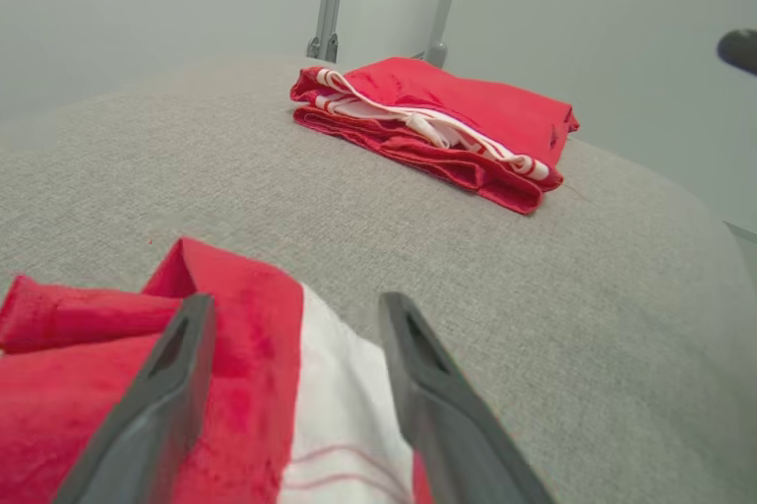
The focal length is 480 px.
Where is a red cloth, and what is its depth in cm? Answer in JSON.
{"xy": [381, 105], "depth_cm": 33.2}
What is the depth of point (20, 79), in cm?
61.8
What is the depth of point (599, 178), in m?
0.37
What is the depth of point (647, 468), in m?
0.17
